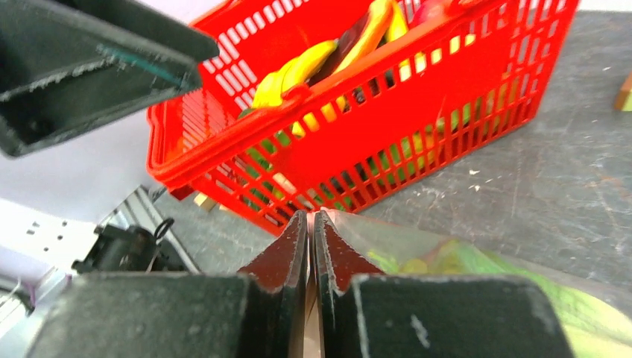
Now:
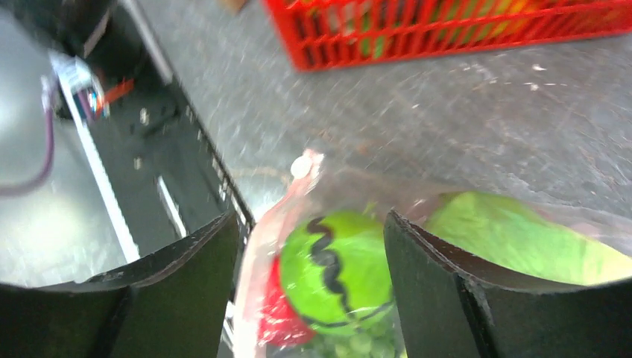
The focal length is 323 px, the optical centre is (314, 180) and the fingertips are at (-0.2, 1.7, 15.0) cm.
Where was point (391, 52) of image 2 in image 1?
[353, 206]
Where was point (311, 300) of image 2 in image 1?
out of view
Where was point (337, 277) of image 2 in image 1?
out of view
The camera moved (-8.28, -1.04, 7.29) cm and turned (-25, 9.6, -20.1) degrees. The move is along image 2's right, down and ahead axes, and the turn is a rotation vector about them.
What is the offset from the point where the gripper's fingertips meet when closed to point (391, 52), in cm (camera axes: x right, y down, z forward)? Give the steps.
In image 1: (353, 206)
Lens distortion: small
Corrected for the turn = (353, 206) rotated by (25, -9.6, 20.1) degrees = (314, 66)
Disparity in x = 314 - 391 = -77 px
Pixels from centre = 314 - 314 = 0 px
Depth = (focal length × move right - pixels from centre × move ahead) / disparity = (323 × (-8.28) - 0 × 7.29) / (-77) = (-2674.44 - 0) / (-77) = -2674.44 / (-77) = 34.7 cm
Right of the camera = (x - centre x) × depth / focal length = (391 - 314) × 34.7 / 323 = 8.3 cm
Down from the camera = (y - centre y) × depth / focal length = (52 - 180) × 34.7 / 323 = -13.8 cm
From the fingertips = (right, down, depth) - fingertips = (8.3, -13.8, 34.7) - (-0.2, 1.7, 15.0) = (8.5, -15.5, 19.7) cm
Between the fingers? no
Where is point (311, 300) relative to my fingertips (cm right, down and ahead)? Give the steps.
In image 1: out of view, so can't triangulate
Estimated depth ≈ 18.3 cm
Right of the camera = (x - centre x) × depth / focal length = (311 - 314) × 18.3 / 323 = -0.2 cm
Down from the camera = (y - centre y) × depth / focal length = (300 - 180) × 18.3 / 323 = 6.8 cm
From the fingertips = (right, down, depth) - fingertips = (-0.2, 6.8, 18.3) - (-0.2, 1.7, 15.0) = (0.0, 5.1, 3.3) cm
Between the fingers? no
